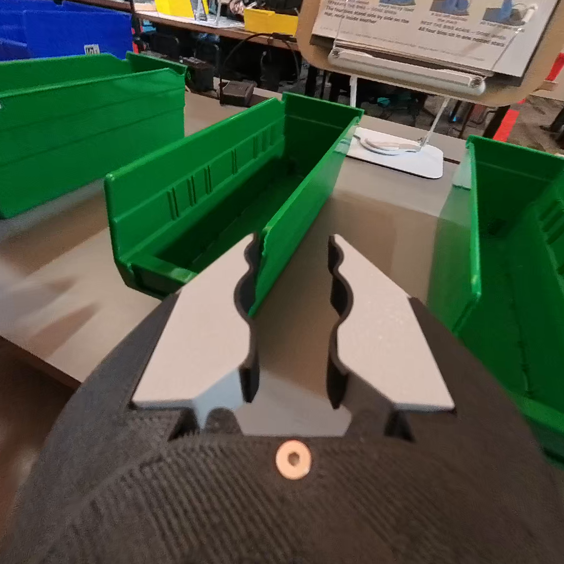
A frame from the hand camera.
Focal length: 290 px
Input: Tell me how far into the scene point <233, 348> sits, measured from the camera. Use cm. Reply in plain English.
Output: From the viewpoint of this photo, point <233, 348> is 7.7 cm away.
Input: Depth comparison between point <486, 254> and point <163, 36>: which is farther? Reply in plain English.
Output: Out of point <486, 254> and point <163, 36>, the one further from the camera is point <163, 36>.
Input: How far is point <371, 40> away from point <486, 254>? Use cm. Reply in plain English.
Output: A string stretched from point <371, 40> to point <486, 254> would measure 32.5 cm.
